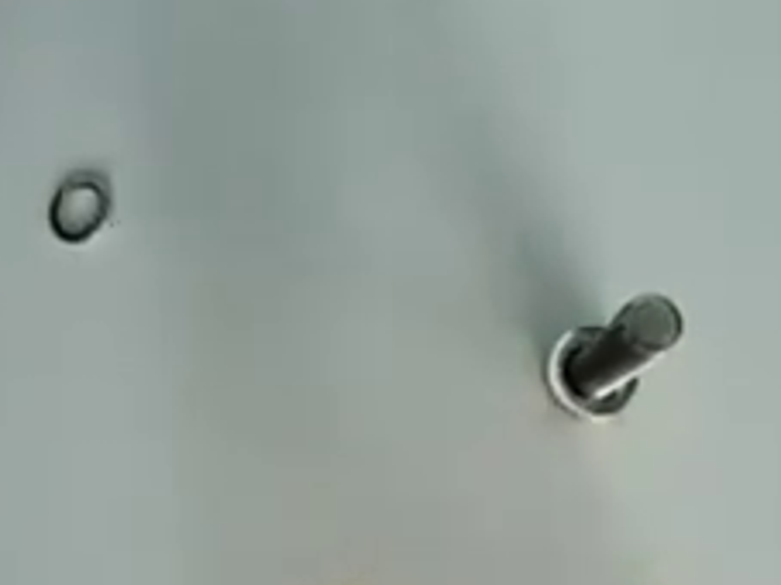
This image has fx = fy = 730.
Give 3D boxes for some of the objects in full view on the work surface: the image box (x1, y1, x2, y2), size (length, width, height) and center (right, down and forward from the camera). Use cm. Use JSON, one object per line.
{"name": "silver metal bolt", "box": [547, 296, 685, 420], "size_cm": [1.9, 1.2, 5.8], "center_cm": [3.9, 1.3, 12.7]}

